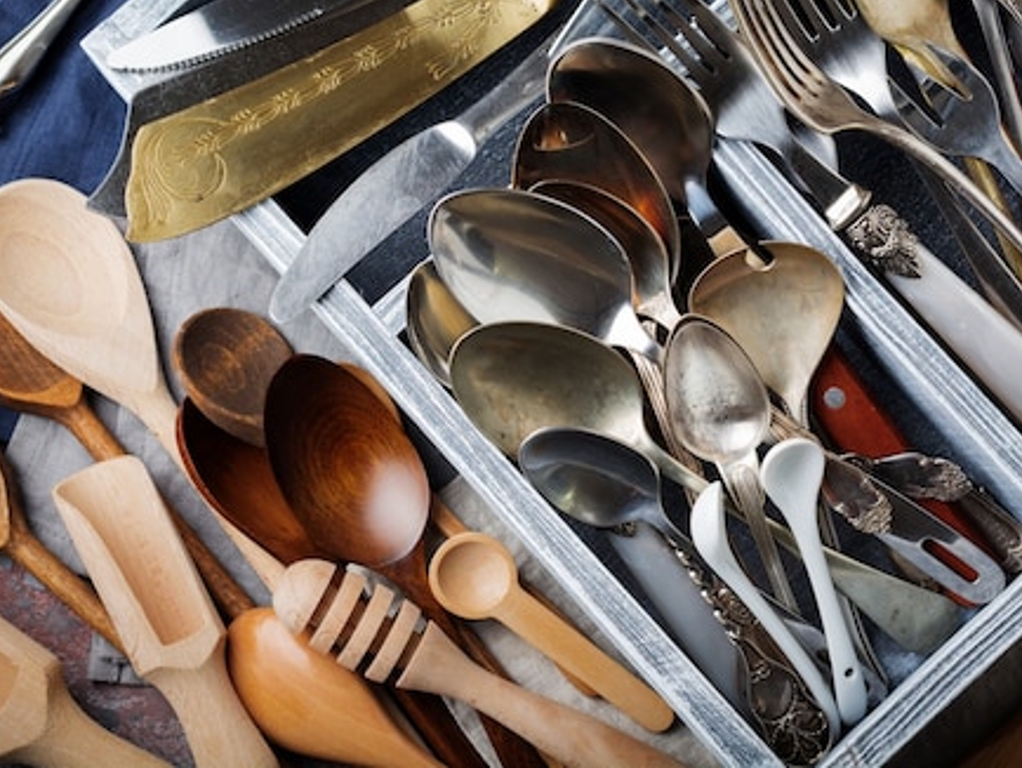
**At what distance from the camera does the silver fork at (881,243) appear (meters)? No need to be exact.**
It's roughly 0.56 m from the lens.

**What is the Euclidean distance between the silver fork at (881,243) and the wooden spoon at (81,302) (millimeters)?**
Just about 247 mm.

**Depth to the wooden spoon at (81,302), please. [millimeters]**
The wooden spoon at (81,302) sits about 642 mm away.

